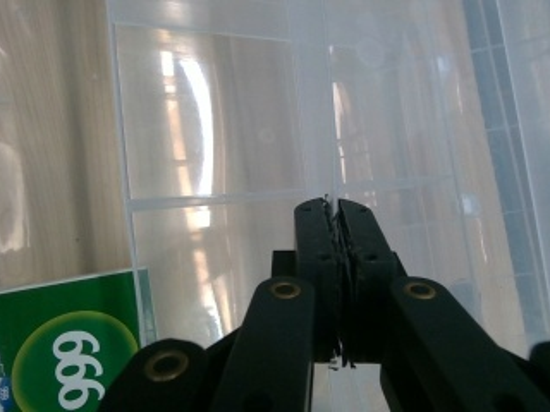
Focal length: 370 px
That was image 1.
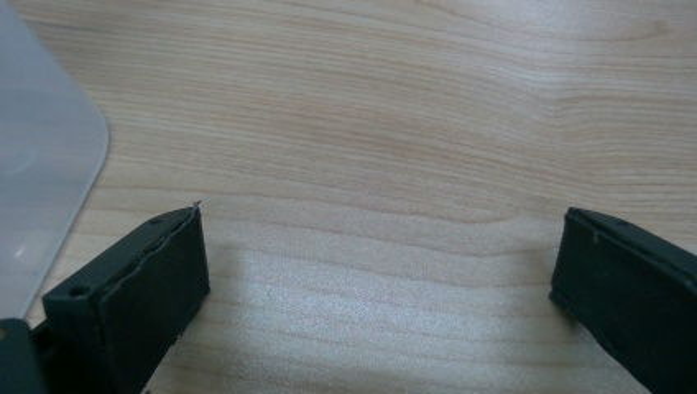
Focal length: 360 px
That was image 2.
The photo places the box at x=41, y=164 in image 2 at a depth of 92 mm.
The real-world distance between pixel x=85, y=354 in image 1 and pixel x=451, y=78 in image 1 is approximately 422 mm.
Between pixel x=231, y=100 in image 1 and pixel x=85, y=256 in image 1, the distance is 163 mm.
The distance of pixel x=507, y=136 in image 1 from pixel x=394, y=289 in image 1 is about 445 mm.
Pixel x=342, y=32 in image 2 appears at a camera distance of 138 mm.
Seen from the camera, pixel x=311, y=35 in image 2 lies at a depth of 137 mm.
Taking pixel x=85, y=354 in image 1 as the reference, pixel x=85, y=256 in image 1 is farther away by 74 mm.
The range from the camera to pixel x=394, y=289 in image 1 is 73 mm.
